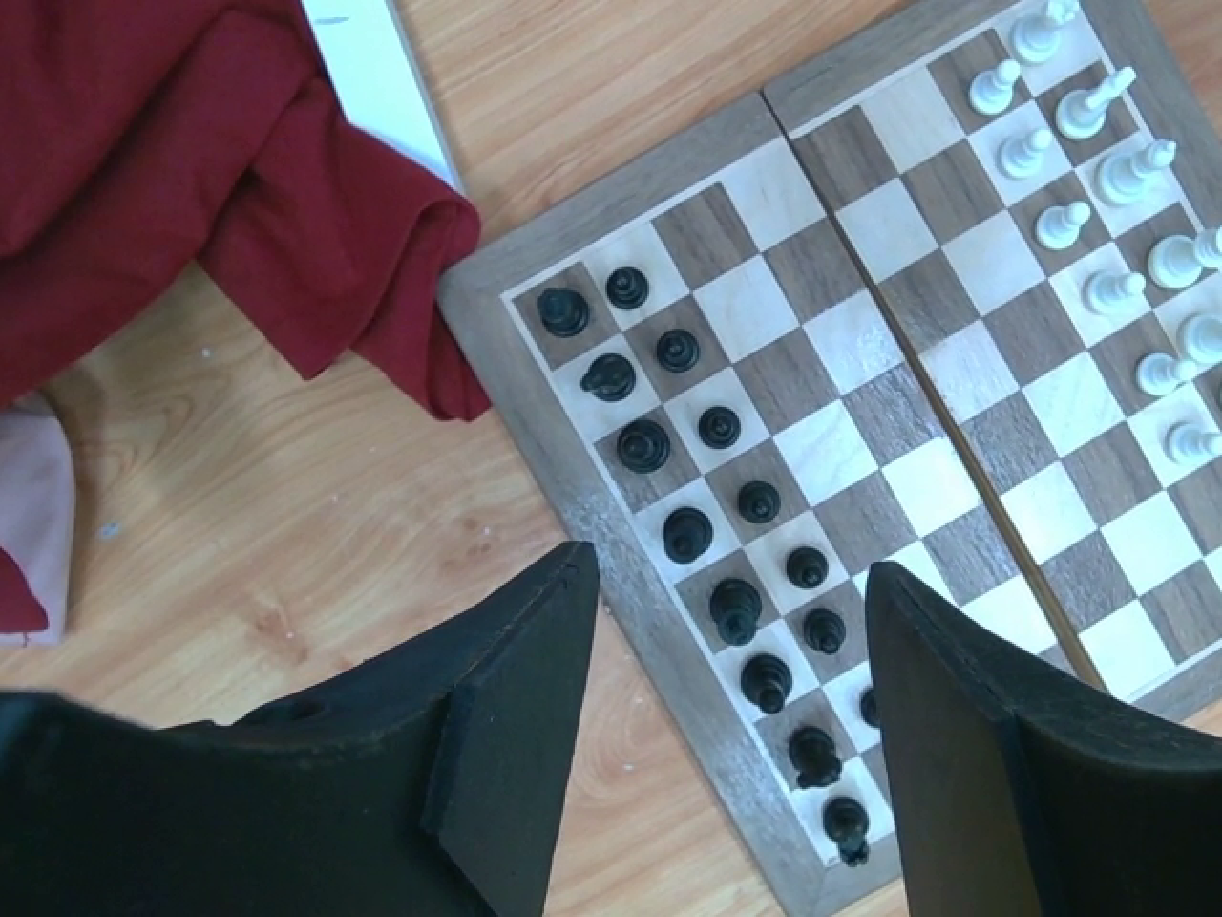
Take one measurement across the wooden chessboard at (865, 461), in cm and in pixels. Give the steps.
Real size: about 24.4 cm
Endpoints: (610, 606), (1171, 290)
Size in pixels = sqrt((1171 - 610)^2 + (606 - 290)^2) = 644 px
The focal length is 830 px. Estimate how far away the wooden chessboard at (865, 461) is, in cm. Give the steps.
Distance = focal length * real size / size in pixels = 830 * 24.4 / 644 = 31.4 cm
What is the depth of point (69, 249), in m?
0.267
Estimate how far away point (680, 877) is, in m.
0.342
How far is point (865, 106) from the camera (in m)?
0.306
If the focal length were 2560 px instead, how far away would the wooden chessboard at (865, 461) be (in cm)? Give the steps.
Distance = focal length * real size / size in pixels = 2560 * 24.4 / 644 = 97.0 cm
